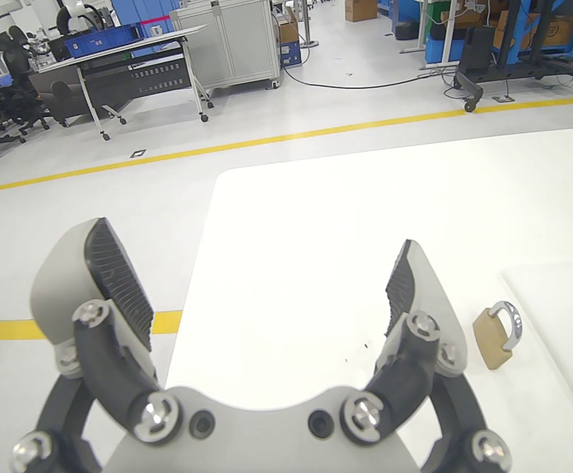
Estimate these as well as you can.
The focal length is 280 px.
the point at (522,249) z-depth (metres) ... 0.34
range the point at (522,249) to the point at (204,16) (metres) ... 3.20
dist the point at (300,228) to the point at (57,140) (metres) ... 3.65
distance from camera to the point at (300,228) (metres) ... 0.40
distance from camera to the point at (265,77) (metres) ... 2.92
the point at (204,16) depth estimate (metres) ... 2.51
